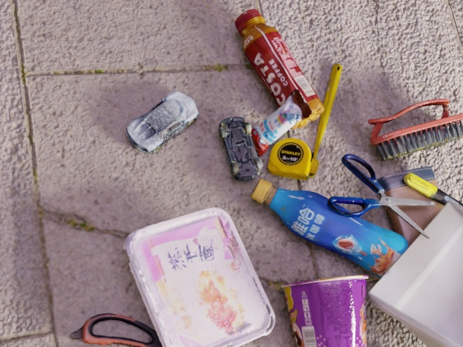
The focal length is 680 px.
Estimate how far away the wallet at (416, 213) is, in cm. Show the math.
Opposite edges: (393, 173), (412, 243)
Real size across the line of sight ≈ 10.5 cm
Size in the image = √((412 − 393)² + (243 − 173)²) = 73 px
Distance from the camera = focal length × real size / size in the image = 680 × 10.5 / 73 = 97.8 cm
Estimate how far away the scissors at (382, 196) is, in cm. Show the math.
Opposite edges: (329, 204), (427, 233)
Real size across the line of sight ≈ 13.8 cm
Size in the image = √((427 − 329)² + (233 − 204)²) = 102 px
Distance from the camera = focal length × real size / size in the image = 680 × 13.8 / 102 = 92.0 cm
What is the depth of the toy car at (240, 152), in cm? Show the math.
Opposite edges: (231, 117), (250, 180)
Real size across the line of sight ≈ 8.9 cm
Size in the image = √((250 − 231)² + (180 − 117)²) = 66 px
Distance from the camera = focal length × real size / size in the image = 680 × 8.9 / 66 = 91.7 cm
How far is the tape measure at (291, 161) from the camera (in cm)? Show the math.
Opposite edges: (268, 160), (316, 160)
Real size across the line of sight ≈ 6.6 cm
Size in the image = 316 − 268 = 48 px
Distance from the camera = focal length × real size / size in the image = 680 × 6.6 / 48 = 93.5 cm
